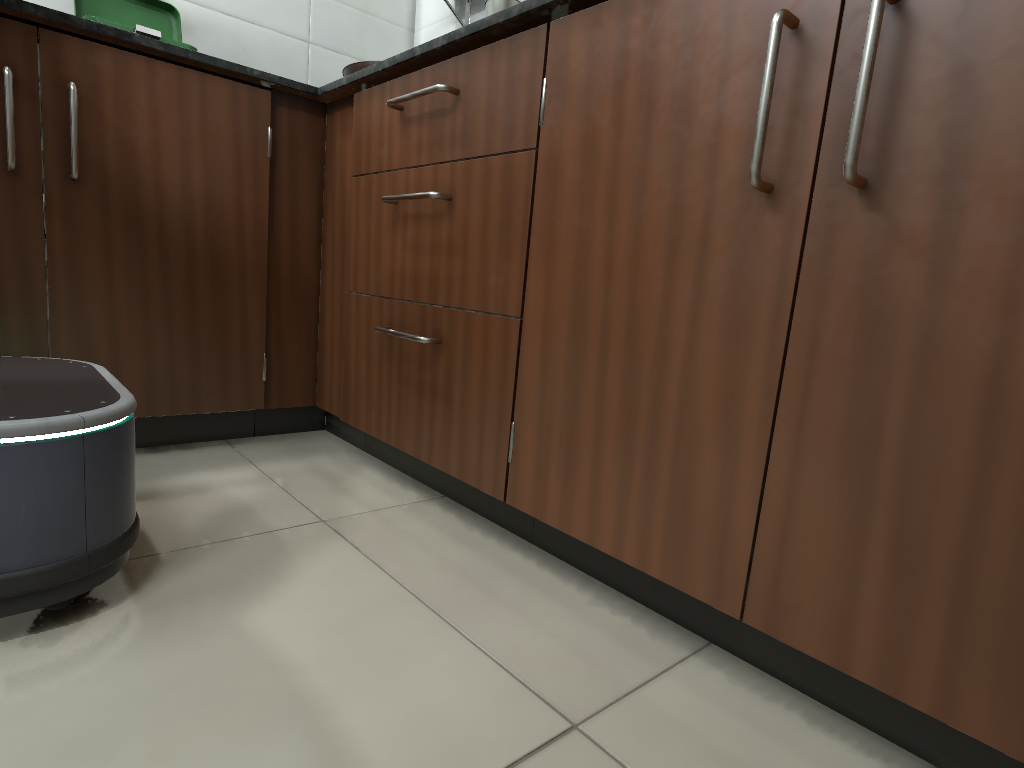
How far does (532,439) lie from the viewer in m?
0.919

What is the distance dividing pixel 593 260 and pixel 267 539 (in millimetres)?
669

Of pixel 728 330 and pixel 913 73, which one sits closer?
pixel 913 73

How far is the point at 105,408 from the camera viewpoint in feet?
2.322

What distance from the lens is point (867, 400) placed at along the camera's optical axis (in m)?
0.570

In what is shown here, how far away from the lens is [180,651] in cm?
67.4

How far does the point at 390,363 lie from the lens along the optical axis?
1.227 metres

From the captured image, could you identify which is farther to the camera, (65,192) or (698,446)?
(65,192)

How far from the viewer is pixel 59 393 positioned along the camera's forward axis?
756mm

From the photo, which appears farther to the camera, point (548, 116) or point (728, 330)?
point (548, 116)

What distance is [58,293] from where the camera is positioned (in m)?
1.150

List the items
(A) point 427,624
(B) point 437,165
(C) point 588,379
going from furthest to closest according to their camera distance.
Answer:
(B) point 437,165 > (C) point 588,379 > (A) point 427,624

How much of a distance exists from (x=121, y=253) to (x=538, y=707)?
115.8cm

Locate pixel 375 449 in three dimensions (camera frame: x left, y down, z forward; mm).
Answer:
(326, 156, 1436)

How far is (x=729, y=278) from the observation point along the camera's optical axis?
66.9cm

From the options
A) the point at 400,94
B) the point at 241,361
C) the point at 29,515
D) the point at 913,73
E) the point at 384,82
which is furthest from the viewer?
the point at 241,361

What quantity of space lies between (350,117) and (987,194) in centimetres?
122.3

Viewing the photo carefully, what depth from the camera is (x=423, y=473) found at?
1.284m

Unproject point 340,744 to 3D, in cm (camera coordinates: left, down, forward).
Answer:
(16.0, 33.7, 56.3)

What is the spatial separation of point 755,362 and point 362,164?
0.964 metres

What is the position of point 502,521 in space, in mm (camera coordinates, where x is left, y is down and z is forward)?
(17, 250, 1094)

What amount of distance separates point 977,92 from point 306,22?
6.444 ft

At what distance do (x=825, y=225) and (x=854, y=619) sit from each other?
1.267 ft
